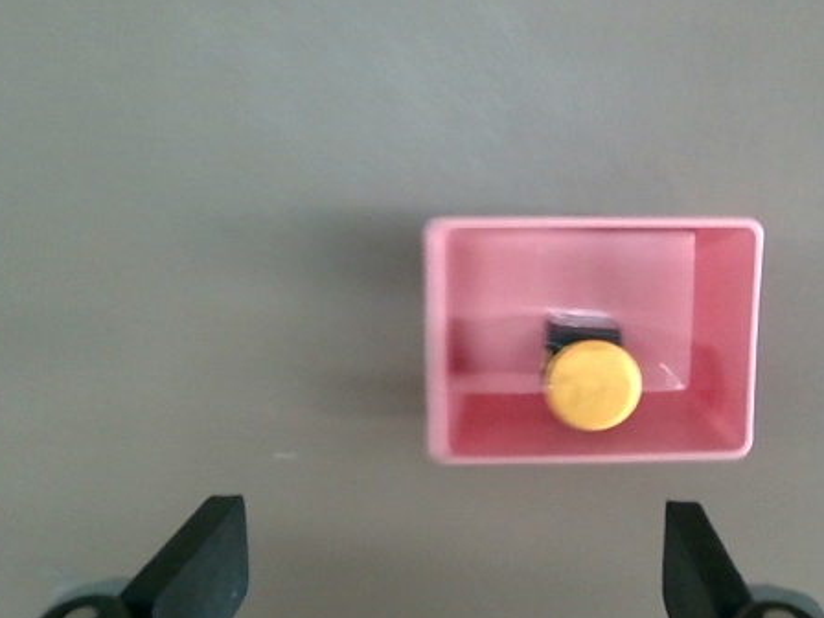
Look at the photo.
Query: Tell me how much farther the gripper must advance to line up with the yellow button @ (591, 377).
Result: 13.7 cm.
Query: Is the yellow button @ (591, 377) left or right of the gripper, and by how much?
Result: 4.7 cm right.
